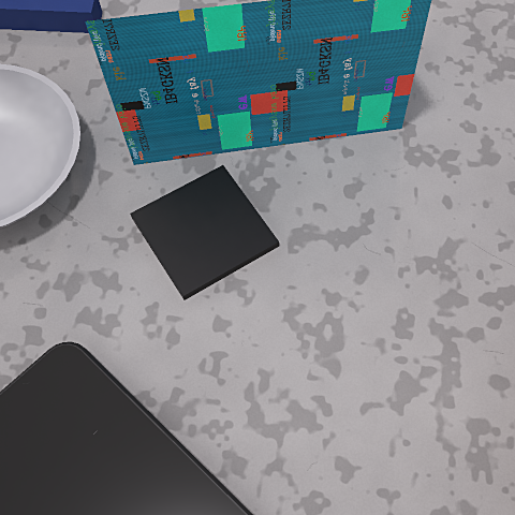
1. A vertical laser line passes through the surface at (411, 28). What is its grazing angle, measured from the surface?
roughly 0 deg
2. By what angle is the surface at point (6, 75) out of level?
roughly 61 deg
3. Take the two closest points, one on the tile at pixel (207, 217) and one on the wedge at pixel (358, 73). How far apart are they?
roughly 10mm
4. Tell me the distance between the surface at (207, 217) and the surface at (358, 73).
roughly 94mm
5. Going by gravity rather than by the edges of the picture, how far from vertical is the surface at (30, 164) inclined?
roughly 90 deg
